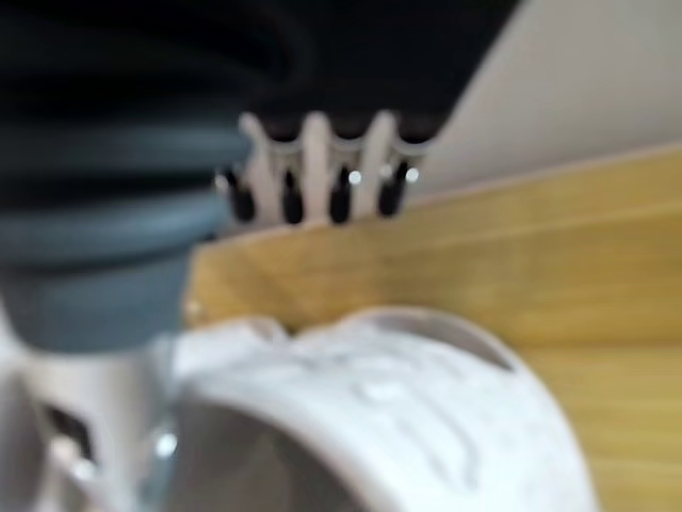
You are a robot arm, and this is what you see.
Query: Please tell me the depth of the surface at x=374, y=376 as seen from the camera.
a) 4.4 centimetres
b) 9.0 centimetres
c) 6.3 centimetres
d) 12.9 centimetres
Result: d
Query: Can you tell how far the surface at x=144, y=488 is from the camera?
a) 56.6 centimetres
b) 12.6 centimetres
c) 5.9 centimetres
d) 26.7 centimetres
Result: b
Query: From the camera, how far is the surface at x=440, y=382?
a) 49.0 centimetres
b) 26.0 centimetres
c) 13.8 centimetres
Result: c
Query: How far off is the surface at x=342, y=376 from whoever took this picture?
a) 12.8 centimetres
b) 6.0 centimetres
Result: a
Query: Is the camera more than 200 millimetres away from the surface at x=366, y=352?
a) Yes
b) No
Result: b
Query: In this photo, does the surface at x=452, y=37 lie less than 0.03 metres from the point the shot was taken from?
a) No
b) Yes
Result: a
